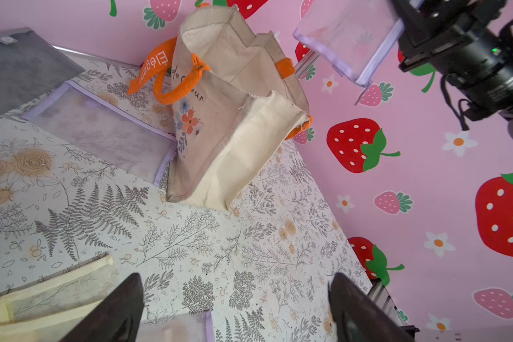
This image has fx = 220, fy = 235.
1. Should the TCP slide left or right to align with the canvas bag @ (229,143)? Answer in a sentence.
Relative to the gripper, the canvas bag @ (229,143) is on the left.
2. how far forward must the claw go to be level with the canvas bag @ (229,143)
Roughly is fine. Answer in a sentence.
To be level with the canvas bag @ (229,143), the gripper must still advance 24 cm.
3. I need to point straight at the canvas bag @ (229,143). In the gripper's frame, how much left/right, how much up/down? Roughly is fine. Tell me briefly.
It's 2 cm to the left and 5 cm down.
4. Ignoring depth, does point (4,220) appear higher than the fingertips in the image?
Yes.
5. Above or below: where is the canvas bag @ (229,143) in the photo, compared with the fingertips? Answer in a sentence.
The canvas bag @ (229,143) appears above the fingertips in the photo.
